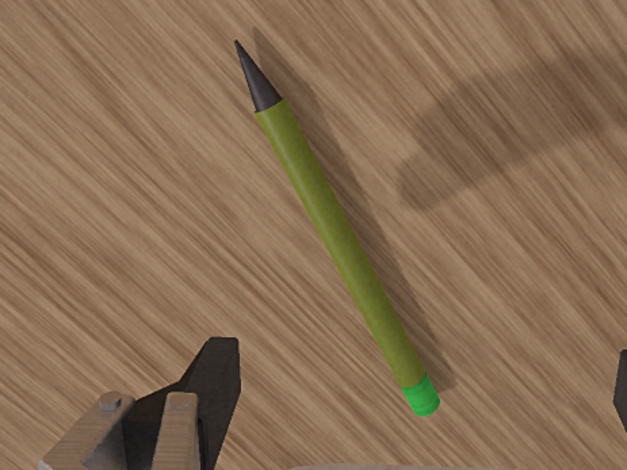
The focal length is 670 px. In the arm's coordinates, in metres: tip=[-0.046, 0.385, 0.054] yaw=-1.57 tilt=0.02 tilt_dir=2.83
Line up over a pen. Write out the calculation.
Pen: pixel (337, 236)
Where the gripper would land: (423, 267)
Error right in the picture ≈ -0.028 m
Error up in the picture ≈ 0.016 m
Picture right, in the arm's axes = (cos(yaw), sin(yaw)) = (cos(-1.57), sin(-1.57)) = (0.001, -1.000)
Picture up, in the arm's axes = (-sin(yaw), cos(yaw)) = (1.000, 0.001)
Move = error right × picture right + error up × picture up = -0.028 × (0.001, -1.000) + 0.016 × (1.000, 0.001) = (0.016, 0.028) m
Target = tip + move = (-0.046, 0.385) + (0.016, 0.028) = (-0.030, 0.413) m
Length of the move = √(0.016² + 0.028²) = 0.032 m
Lined up before the move (within 0.02 m)? 0.032 ≥ 0.02, so no
